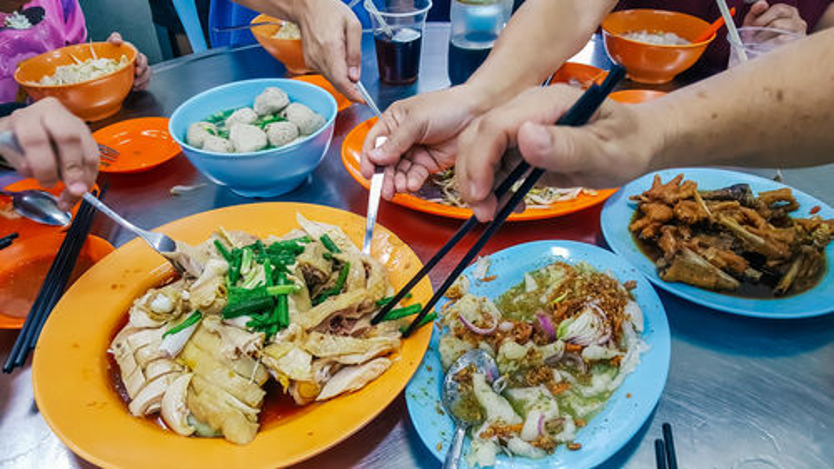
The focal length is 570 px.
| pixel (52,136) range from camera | 0.47 metres |
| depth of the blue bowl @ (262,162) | 0.59 metres |
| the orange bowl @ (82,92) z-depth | 0.74 metres |
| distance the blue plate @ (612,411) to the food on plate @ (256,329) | 0.29 metres |
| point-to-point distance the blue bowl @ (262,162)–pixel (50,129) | 0.19 metres |
